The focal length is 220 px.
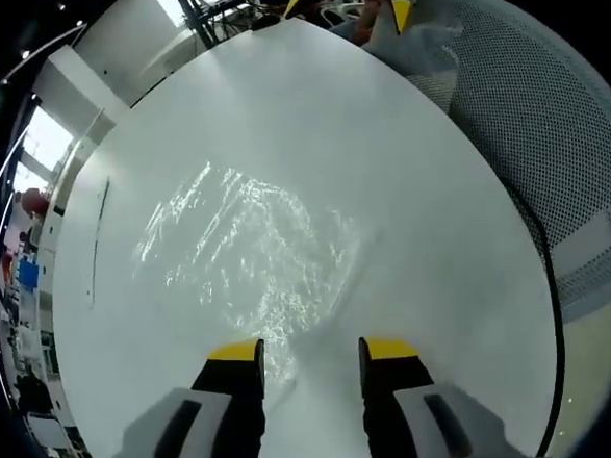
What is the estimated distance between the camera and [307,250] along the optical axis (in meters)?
0.17

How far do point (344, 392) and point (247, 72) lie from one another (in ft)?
1.54

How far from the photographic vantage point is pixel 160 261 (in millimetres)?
210

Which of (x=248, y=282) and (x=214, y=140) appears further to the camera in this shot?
(x=214, y=140)

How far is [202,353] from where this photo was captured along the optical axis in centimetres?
16.0

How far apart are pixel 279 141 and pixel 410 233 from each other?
159 mm

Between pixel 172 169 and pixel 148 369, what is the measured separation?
10.46 inches

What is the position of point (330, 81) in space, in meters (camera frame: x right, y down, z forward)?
(0.032, -0.193, 0.242)

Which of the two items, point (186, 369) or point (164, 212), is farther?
point (164, 212)

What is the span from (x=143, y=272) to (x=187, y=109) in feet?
0.99

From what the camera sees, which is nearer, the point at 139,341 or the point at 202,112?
the point at 139,341

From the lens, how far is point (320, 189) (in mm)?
185

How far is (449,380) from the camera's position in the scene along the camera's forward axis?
103 millimetres

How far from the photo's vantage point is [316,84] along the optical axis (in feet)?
0.81

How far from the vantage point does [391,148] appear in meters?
0.18

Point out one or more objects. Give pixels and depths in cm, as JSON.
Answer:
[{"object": "white table", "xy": [408, 174], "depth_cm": 16.8}]

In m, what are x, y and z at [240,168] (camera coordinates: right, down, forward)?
(-0.068, -0.065, 0.221)

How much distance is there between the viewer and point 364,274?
0.15 metres
